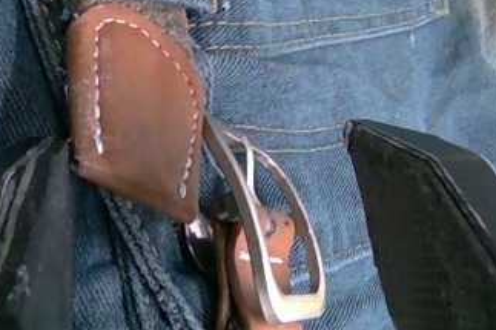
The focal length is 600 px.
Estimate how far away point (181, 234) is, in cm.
11.5
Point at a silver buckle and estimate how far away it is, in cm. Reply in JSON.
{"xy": [281, 306], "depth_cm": 10.5}
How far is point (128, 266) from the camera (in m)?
0.106
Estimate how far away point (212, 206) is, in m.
0.119
